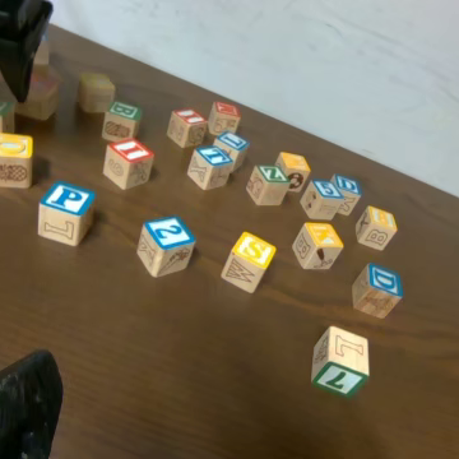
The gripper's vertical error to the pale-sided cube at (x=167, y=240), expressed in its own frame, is 6.0 cm down.
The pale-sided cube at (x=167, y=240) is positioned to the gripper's left.
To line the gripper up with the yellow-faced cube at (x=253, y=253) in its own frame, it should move 0.6 cm to the left and 7.9 cm down.
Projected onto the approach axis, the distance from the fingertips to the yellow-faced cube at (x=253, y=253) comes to 21.0 cm.
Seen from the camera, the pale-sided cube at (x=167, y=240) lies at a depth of 29.7 cm.
